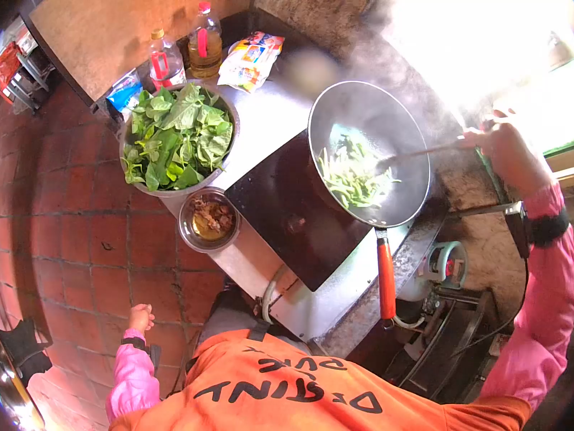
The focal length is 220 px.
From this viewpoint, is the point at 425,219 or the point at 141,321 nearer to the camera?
the point at 141,321

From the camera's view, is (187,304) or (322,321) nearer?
(322,321)

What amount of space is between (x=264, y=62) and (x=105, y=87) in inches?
19.29

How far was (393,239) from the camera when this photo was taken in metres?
0.774

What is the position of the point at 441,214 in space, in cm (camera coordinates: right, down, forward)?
(58.2, -0.7, 68.4)

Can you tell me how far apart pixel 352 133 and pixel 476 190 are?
0.485 metres

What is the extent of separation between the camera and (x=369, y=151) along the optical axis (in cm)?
51.5

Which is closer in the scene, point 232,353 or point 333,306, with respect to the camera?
point 232,353

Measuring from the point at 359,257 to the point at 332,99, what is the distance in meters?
0.500

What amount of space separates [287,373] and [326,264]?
0.359m

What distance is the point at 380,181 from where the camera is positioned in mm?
516

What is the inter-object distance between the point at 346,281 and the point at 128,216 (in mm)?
1305

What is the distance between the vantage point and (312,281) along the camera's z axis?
1.805 ft

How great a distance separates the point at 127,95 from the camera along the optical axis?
48.8 cm

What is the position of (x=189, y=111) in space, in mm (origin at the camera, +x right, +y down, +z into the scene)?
(-249, -268, 478)

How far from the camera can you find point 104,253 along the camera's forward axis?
111.2 centimetres

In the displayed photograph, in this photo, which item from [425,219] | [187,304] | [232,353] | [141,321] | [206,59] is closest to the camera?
[232,353]

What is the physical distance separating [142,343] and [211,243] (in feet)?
1.074

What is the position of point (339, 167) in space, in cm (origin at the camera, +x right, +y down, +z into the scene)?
(12.1, -11.1, 49.3)

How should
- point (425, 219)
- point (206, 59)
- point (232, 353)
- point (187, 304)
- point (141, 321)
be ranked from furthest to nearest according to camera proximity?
1. point (187, 304)
2. point (425, 219)
3. point (206, 59)
4. point (141, 321)
5. point (232, 353)

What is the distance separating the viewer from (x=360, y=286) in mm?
686

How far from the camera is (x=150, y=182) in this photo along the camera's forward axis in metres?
0.465

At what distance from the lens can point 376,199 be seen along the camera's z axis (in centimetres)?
50.1
